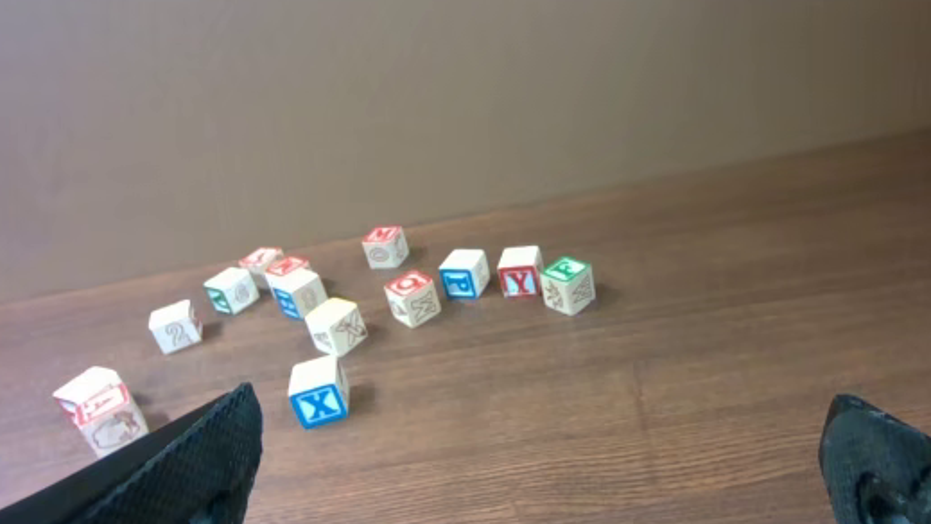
the blue-print cube at column 318, row 386 left-right relation to gripper - Left
the white cube at column 413, row 298 approach depth from fingertips - 310 mm
the red-faced cube at column 521, row 261 left/right from fingers - Left 19 mm
TCP to the red-faced cube at column 521, row 261 along tool axis - 333 mm
TCP approach offset of the blue-print cube at column 318, row 386 - 212 mm
